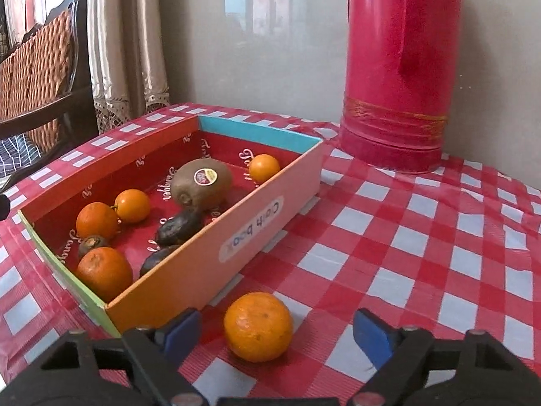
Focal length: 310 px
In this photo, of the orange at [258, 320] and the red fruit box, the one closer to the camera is the orange.
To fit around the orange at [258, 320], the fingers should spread 0.036 meters.
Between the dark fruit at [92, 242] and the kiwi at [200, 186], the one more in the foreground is the dark fruit.
